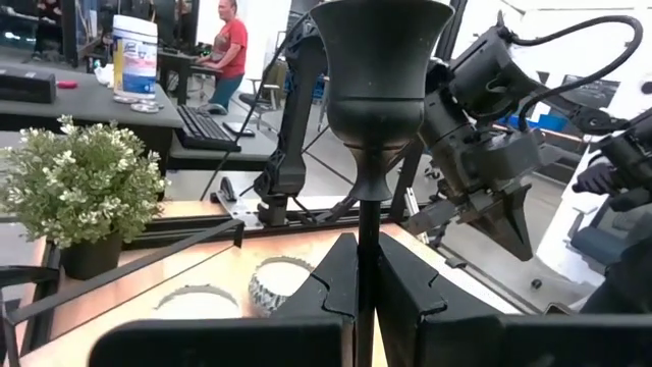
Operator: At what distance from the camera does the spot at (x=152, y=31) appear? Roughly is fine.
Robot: 92 cm from the camera.
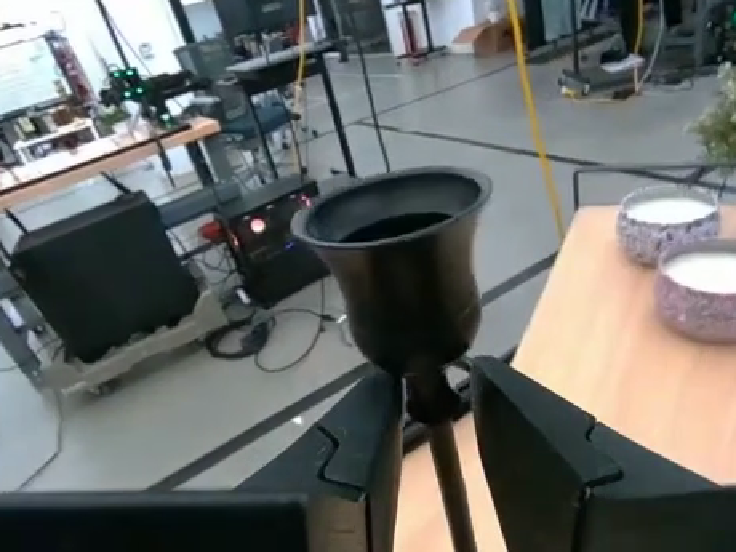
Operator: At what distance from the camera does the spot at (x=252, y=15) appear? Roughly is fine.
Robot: 291 cm from the camera.
